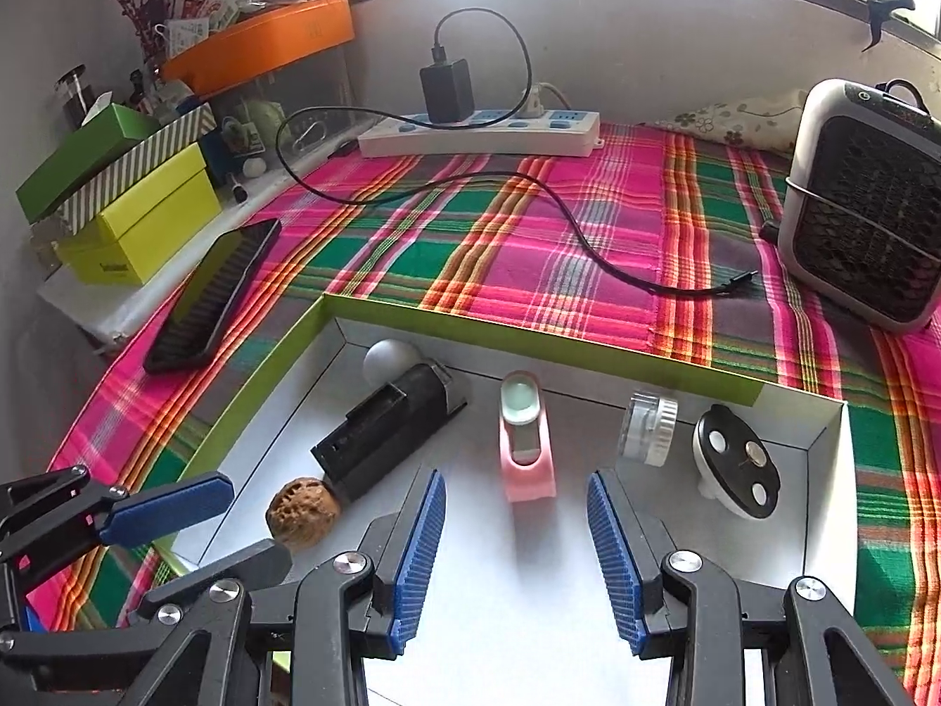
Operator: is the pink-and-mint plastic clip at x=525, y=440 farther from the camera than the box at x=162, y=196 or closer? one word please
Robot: closer
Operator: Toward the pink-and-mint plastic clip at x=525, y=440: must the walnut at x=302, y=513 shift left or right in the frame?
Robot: right
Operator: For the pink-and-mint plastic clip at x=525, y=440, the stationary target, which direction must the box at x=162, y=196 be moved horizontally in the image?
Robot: right
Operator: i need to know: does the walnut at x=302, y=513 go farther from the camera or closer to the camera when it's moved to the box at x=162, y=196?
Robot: farther
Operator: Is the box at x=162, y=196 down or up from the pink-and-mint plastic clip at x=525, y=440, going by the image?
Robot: up
